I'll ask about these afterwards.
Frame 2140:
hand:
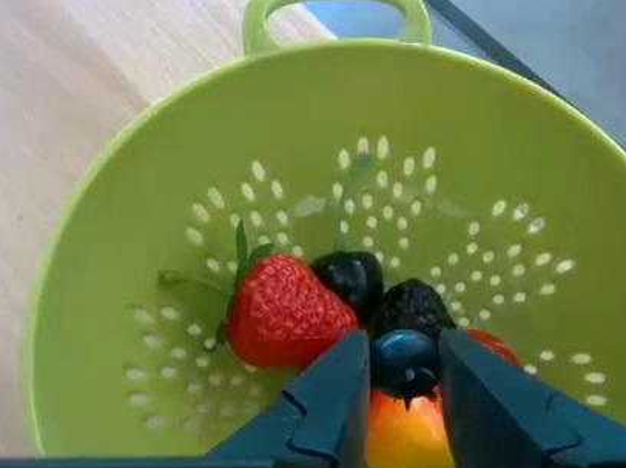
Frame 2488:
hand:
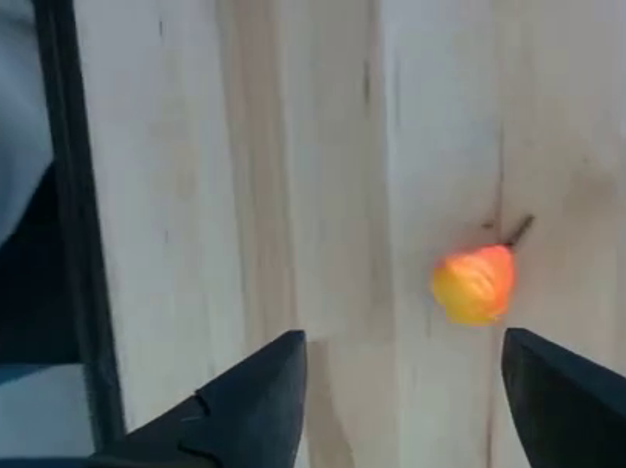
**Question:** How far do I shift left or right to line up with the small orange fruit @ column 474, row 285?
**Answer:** Right by 2.9 centimetres.

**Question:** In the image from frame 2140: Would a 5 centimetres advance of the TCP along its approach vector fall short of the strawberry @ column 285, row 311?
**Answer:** No.

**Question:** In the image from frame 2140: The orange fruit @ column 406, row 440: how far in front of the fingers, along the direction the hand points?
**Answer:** About 0.9 centimetres.

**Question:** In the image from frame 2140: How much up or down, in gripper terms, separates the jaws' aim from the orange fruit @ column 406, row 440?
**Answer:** Down by 2.9 centimetres.

